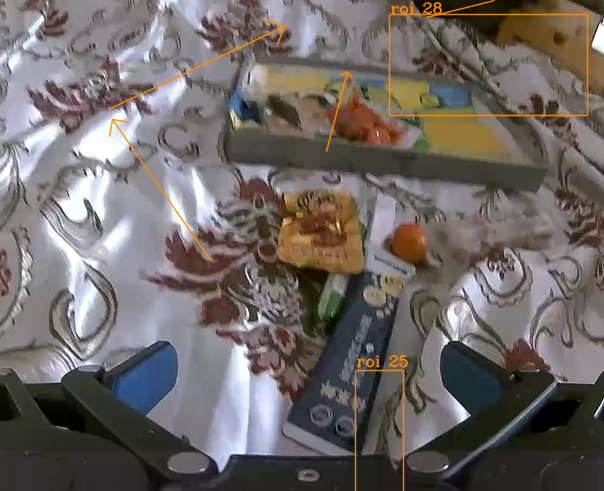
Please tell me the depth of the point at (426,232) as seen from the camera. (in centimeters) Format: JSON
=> {"answer_cm": 33.8}
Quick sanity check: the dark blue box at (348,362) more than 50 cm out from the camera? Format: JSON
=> {"answer": false}
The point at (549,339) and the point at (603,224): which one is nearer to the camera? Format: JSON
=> {"answer": "point at (549,339)"}
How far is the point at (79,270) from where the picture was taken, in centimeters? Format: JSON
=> {"answer_cm": 20.7}
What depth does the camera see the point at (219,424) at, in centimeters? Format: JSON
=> {"answer_cm": 17.7}
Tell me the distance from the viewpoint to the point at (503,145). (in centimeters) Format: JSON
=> {"answer_cm": 47.9}
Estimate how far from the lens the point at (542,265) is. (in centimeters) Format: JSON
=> {"answer_cm": 29.1}
